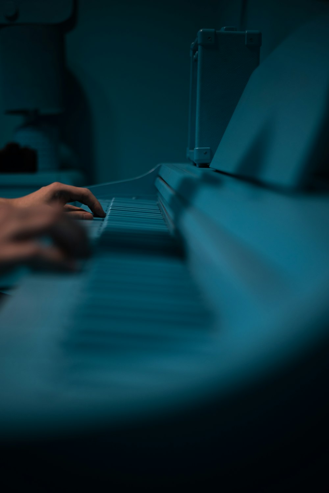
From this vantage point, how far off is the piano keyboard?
1.6 metres
